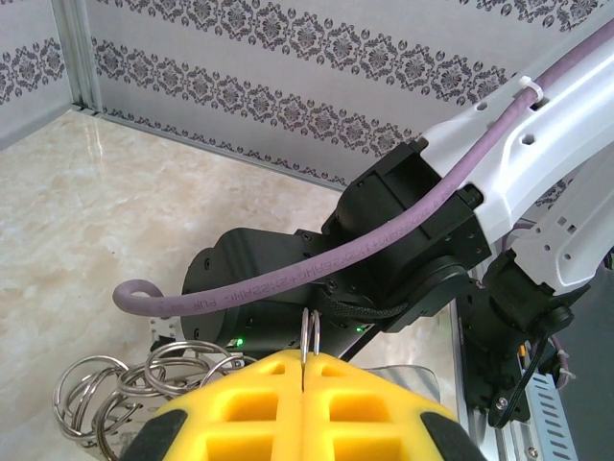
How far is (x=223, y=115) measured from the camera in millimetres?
727

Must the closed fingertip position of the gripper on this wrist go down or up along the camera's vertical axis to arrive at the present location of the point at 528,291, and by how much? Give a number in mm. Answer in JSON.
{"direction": "down", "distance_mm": 25}

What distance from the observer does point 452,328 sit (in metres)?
0.490

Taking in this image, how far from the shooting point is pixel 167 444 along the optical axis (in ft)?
0.184

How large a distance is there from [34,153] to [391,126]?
58.4cm

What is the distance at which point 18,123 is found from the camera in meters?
0.634

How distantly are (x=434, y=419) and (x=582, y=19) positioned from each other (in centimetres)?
64.7

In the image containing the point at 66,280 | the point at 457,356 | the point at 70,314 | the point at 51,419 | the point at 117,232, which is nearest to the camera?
the point at 51,419

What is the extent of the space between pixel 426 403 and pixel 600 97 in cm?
18.8

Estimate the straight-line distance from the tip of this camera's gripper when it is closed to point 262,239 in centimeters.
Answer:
10.5

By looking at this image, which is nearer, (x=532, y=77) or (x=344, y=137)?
(x=532, y=77)

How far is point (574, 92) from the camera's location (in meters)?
0.178

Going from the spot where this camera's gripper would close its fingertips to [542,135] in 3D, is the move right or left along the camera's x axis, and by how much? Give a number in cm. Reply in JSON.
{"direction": "right", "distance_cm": 11.7}

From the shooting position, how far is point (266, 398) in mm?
72

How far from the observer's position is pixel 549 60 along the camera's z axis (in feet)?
0.625

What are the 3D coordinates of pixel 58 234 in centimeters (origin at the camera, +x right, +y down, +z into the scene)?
(-30.9, 0.1, 47.6)

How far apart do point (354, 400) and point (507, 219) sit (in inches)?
6.12

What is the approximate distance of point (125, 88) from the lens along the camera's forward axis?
74.0cm

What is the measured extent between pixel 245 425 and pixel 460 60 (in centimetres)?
64.3

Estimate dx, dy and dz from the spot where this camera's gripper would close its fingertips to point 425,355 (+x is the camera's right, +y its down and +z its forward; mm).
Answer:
(149, 113, 359)

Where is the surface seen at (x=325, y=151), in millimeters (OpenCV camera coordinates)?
(48, -157, 724)

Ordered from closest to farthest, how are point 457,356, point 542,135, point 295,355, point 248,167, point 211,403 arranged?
point 211,403 → point 295,355 → point 542,135 → point 457,356 → point 248,167

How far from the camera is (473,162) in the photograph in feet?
0.551

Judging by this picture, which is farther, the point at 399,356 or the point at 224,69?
the point at 224,69

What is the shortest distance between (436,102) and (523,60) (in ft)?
0.427

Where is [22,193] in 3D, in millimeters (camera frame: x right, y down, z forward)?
(-384, -55, 516)
